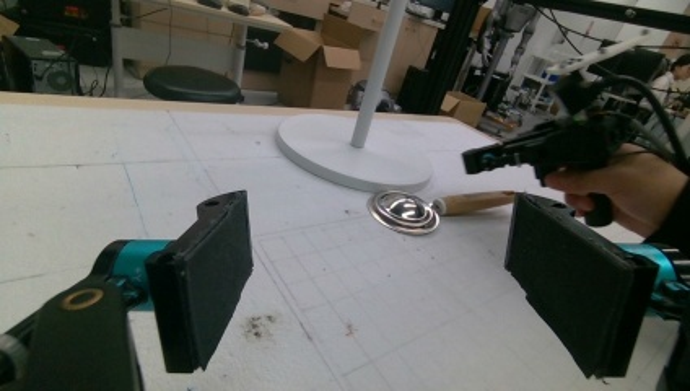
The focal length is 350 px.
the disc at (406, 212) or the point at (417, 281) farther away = disc at (406, 212)
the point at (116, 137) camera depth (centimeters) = 34.8
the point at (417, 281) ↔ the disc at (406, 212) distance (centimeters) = 10.1
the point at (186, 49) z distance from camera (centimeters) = 192.3
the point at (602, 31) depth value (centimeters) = 357.4
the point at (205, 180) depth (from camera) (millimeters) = 325
